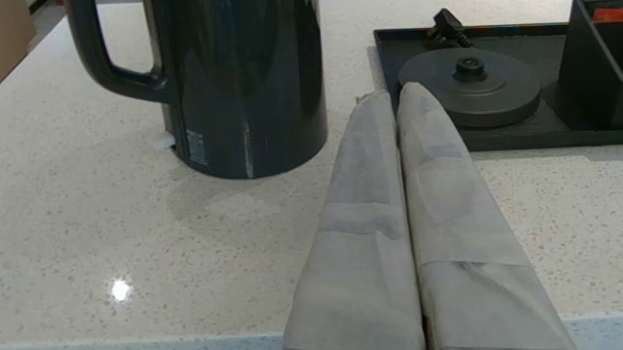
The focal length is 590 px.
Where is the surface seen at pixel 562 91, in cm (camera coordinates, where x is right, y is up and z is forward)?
(25.4, 8.4, 57.5)

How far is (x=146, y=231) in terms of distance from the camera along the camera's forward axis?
445mm

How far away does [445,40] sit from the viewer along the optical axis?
66.5 cm

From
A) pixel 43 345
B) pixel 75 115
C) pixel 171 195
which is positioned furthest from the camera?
pixel 75 115

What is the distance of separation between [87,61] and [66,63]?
0.975 feet

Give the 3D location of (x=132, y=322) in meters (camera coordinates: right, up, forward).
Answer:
(-0.112, -0.093, 0.380)

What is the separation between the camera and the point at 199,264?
0.415 meters

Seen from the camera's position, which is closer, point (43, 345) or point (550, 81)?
point (43, 345)

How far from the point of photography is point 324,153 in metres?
0.515

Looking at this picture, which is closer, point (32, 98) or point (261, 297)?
point (261, 297)

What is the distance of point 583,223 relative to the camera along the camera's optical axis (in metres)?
0.429

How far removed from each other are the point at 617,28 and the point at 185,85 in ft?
1.309

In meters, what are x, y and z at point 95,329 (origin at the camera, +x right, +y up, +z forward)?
(-0.134, -0.097, 0.378)

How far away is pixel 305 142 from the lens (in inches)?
19.54

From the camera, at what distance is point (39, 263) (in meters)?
0.427

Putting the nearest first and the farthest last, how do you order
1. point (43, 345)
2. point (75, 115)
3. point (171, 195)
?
point (43, 345)
point (171, 195)
point (75, 115)

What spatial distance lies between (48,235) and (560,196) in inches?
15.55

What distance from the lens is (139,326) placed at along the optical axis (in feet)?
1.236

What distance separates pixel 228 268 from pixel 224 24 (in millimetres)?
172

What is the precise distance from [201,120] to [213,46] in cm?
6.6

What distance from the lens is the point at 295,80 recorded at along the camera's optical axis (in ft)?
1.513

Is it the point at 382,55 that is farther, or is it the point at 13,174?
the point at 382,55

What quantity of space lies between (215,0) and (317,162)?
0.166 m
